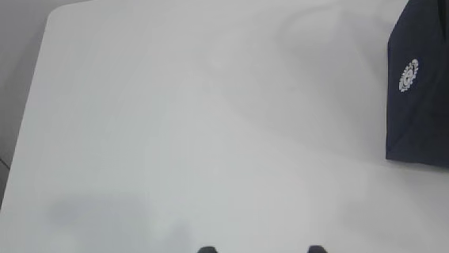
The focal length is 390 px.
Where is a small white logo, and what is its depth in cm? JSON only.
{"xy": [409, 74], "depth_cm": 39.1}
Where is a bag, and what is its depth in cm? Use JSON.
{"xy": [447, 41], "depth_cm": 30.8}
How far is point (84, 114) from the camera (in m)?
0.511
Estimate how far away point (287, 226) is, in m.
0.384
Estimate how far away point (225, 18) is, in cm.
63.0
